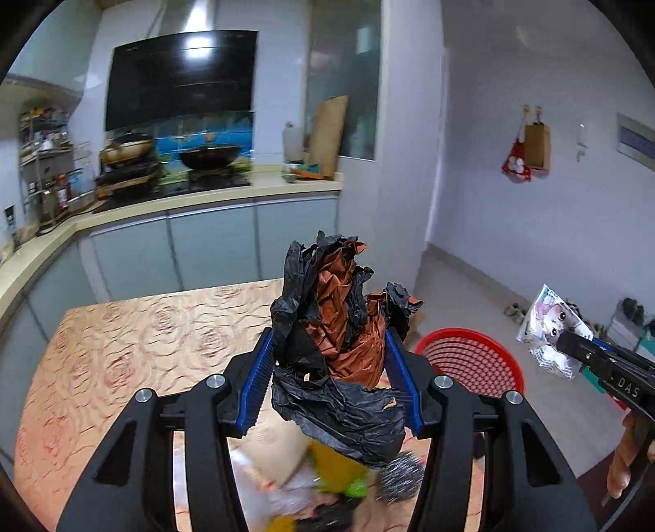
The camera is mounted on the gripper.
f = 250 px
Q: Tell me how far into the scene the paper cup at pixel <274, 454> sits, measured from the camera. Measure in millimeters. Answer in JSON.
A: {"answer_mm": 163}
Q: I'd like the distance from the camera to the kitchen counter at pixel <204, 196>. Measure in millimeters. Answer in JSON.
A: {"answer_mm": 855}
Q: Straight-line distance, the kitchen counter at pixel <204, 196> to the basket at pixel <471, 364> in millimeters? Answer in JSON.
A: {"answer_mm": 990}
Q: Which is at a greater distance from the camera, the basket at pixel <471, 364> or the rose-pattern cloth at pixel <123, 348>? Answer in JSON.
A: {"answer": "basket"}
